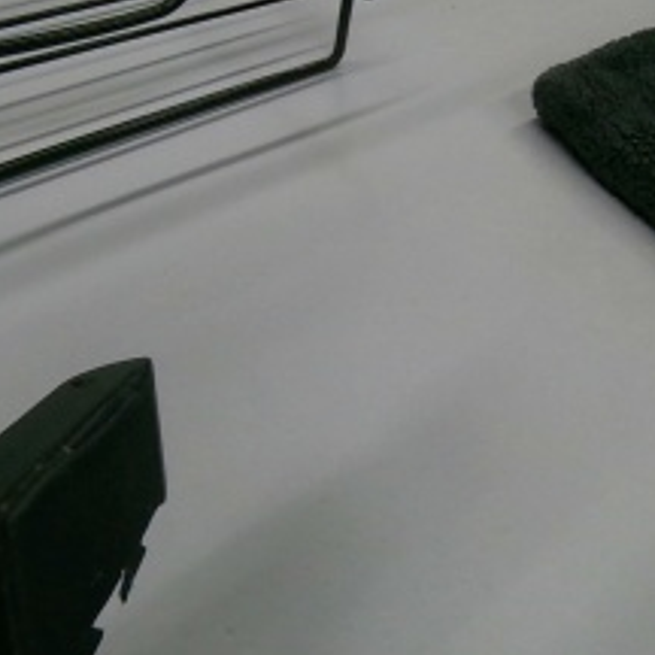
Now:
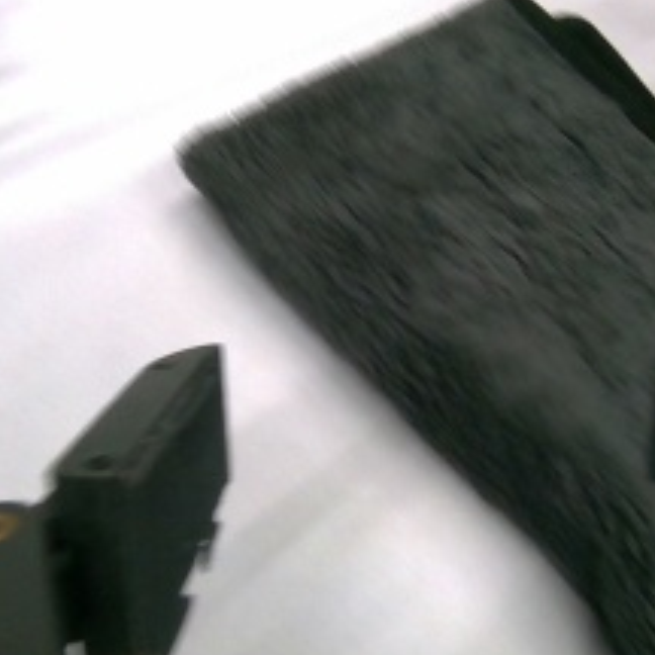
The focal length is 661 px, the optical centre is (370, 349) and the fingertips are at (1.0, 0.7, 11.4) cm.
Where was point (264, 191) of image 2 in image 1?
[612, 104]
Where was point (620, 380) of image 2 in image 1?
out of view
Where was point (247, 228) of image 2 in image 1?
[599, 134]
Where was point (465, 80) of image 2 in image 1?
out of view
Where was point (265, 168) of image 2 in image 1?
[608, 90]
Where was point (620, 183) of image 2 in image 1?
out of view
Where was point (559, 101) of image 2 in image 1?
out of view
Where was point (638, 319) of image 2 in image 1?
out of view
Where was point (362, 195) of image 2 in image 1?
out of view
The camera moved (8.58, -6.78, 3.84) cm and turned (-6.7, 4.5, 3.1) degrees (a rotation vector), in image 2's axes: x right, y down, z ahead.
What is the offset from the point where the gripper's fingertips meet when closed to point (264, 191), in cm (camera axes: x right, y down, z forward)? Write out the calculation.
In image 1: (612, 104)
Lens distortion: small
With the camera's turn undone = (612, 104) rotated by (6.7, -4.5, -3.1) degrees = (550, 7)
Shift in x = 550 - 264 = 286 px
Pixels from centre = 550 - 370 = 180 px
Depth = (focal length · move right - pixels from centre · move ahead) / shift = (661 · 8.58 - 180 · 3.84) / 286 = (5671.38 - 691.2) / 286 = 4980.18 / 286 = 17.4 cm
Right of the camera = (x - centre x) · depth / focal length = (264 - 370) · 17.4 / 661 = -2.8 cm
Down from the camera = (y - centre y) · depth / focal length = (191 - 349) · 17.4 / 661 = -4.2 cm
Offset = (right, down, depth) - fingertips = (-2.8, -4.2, 17.4) - (1.0, 0.7, 11.4) = (-3.8, -4.9, 6.0) cm
Between the fingers? no
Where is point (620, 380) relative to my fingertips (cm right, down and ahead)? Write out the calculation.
In image 1: out of view, so can't triangulate
Depth by eye ≈ 16.4 cm
Right of the camera = (x - centre x) · depth / focal length = (620 - 370) · 16.4 / 661 = 6.2 cm
Down from the camera = (y - centre y) · depth / focal length = (380 - 349) · 16.4 / 661 = 0.8 cm
Offset = (right, down, depth) - fingertips = (6.2, 0.8, 16.4) - (1.0, 0.7, 11.4) = (5.2, 0.1, 5.0) cm
Between the fingers? no
